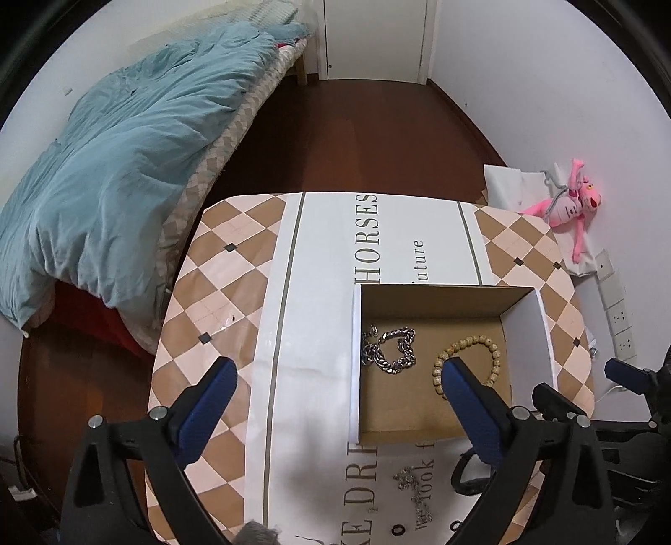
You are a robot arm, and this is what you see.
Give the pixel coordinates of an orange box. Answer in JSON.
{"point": null}
is there an open cardboard box here
Answer in JSON.
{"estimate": true}
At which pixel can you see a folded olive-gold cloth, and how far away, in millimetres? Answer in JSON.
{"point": null, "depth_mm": null}
